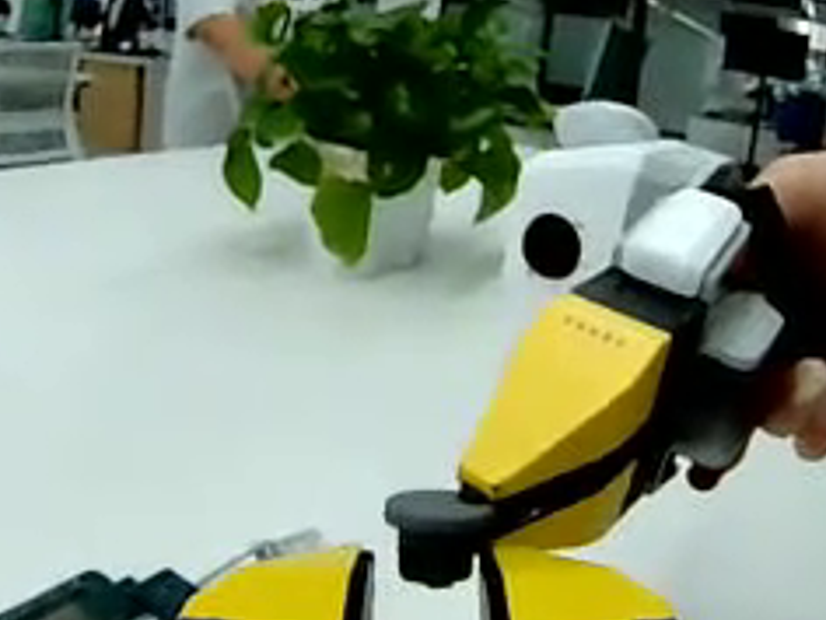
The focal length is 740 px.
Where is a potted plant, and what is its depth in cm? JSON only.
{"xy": [404, 103], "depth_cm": 69.4}
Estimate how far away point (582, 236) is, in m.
0.239
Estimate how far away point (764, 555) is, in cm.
35.0
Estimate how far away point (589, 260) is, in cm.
23.7
